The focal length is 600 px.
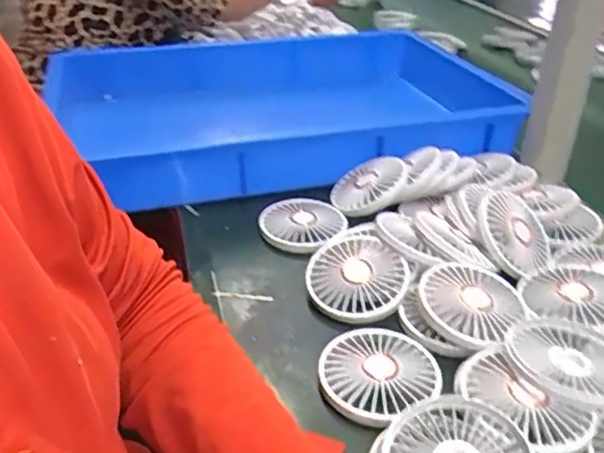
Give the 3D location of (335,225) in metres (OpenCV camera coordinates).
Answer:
(0.035, -0.001, 0.612)

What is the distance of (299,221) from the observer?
1.992 ft

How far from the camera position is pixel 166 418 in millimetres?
347

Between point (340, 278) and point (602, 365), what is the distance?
0.209 meters

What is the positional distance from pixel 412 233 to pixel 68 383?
0.364m

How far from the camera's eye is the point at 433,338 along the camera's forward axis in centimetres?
47.0

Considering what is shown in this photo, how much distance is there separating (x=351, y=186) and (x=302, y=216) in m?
0.070

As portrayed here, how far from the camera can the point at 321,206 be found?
62.7cm

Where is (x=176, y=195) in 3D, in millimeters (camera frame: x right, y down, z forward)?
(-136, -33, 649)

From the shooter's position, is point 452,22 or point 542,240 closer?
point 542,240

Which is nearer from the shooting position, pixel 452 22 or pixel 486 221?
pixel 486 221

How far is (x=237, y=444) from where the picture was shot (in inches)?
12.62

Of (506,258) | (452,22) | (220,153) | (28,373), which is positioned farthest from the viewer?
(452,22)

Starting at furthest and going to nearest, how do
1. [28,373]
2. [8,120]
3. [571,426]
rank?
[571,426], [8,120], [28,373]

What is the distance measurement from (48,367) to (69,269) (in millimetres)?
62

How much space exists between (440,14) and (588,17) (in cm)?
99.0

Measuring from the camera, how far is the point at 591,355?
0.432m

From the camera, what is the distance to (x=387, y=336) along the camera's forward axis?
47.1 cm

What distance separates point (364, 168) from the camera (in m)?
0.648

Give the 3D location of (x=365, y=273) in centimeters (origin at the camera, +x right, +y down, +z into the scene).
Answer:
(5.5, 4.1, 51.8)

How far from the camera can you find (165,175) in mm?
636

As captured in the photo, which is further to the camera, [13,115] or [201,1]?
[201,1]
